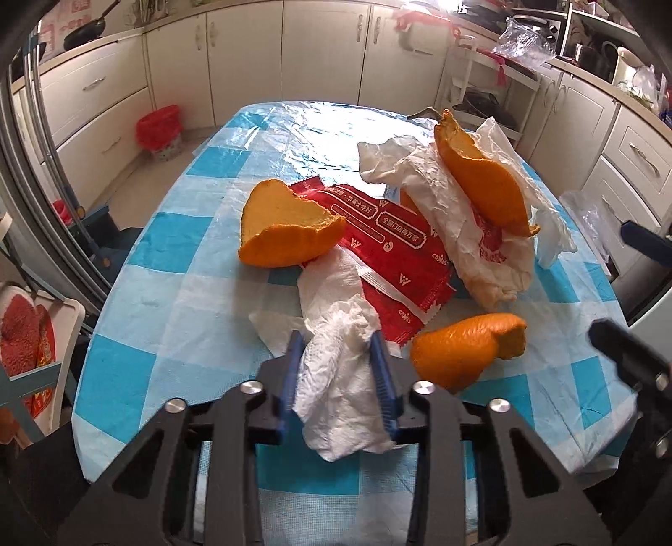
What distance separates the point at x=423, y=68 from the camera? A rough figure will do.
83 centimetres

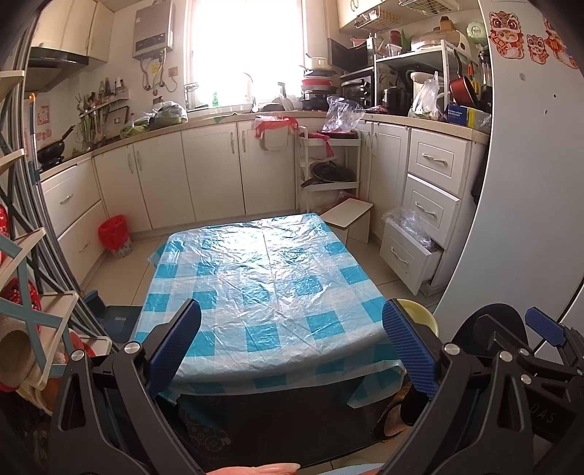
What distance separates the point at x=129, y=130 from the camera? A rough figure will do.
108 centimetres

